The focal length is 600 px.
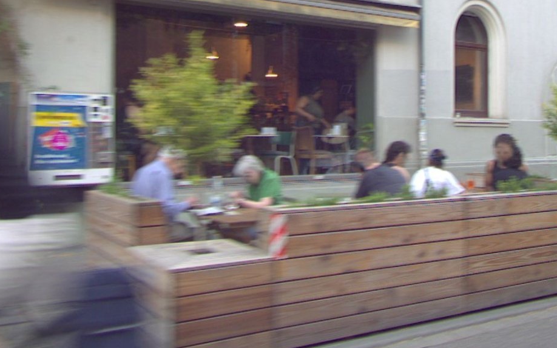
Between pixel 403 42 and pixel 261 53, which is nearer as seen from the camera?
pixel 403 42

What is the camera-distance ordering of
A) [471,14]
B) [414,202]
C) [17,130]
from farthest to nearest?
[471,14], [414,202], [17,130]

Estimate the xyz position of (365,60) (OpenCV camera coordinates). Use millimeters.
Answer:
(1439, -1805, 9785)

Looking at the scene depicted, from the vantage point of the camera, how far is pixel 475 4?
1098 centimetres

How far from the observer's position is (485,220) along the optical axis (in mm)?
4979

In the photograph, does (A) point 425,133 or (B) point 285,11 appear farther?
(A) point 425,133

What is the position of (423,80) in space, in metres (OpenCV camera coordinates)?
(2.47, -1.55, 10.17)

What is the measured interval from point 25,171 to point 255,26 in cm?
1233

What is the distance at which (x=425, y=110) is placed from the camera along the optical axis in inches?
402

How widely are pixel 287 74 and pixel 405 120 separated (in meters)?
4.25

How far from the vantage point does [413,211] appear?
4563 mm

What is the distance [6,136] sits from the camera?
246 centimetres

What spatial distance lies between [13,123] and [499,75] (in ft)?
34.2

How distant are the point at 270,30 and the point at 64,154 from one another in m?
12.2

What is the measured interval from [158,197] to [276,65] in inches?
388

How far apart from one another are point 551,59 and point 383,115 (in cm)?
465

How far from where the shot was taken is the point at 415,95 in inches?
395

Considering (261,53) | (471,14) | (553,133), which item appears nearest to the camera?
(553,133)

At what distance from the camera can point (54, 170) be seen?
2332 mm

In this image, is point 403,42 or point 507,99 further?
point 507,99

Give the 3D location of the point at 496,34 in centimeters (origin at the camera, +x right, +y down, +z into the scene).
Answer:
(413, -254, 1120)

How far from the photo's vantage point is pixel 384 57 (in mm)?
9665

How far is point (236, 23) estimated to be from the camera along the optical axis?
1383cm
